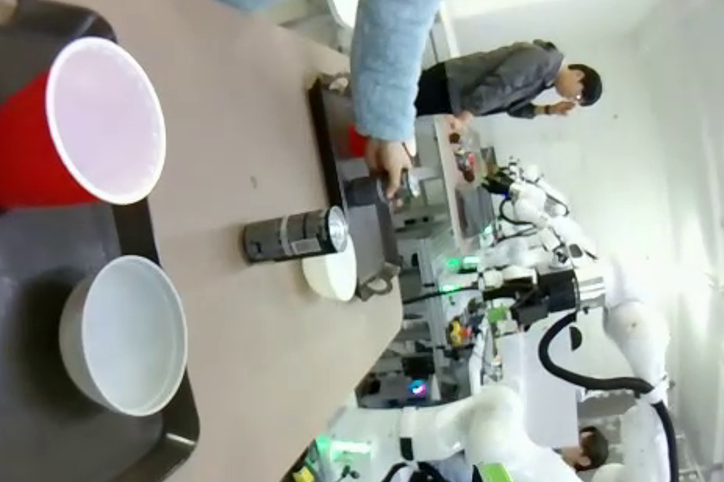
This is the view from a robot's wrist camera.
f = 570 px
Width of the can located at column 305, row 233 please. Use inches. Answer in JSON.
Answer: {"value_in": 1.9}
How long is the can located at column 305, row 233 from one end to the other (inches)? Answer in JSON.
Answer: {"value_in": 4.7}
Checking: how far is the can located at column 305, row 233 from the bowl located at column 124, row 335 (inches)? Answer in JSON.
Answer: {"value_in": 9.7}
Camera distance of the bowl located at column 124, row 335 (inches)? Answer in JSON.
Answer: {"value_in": 16.5}
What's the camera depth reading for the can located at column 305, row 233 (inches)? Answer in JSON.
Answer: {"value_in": 23.6}
